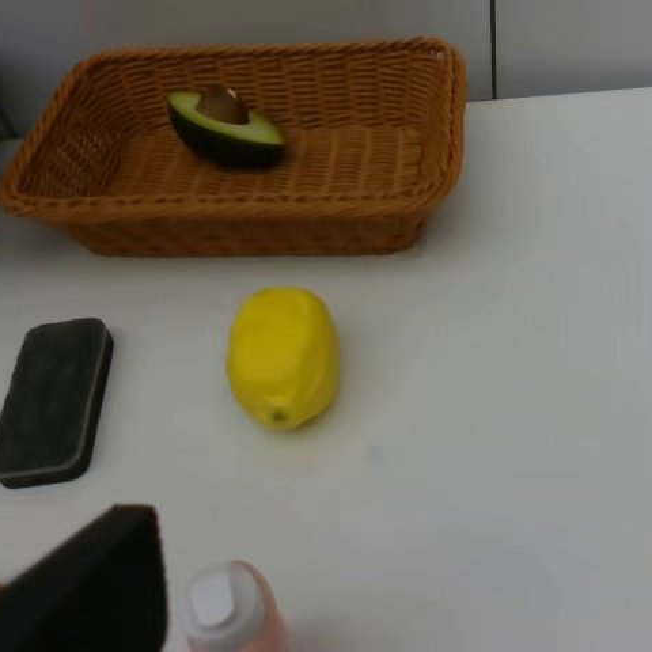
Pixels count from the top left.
| the orange basket at (264,234) lateral offset from jaws (m) | 0.104 left |
| sideways move to the eraser at (53,402) (m) | 0.207 left |
| the lemon at (283,356) from gripper fingertips (m) | 0.313 |
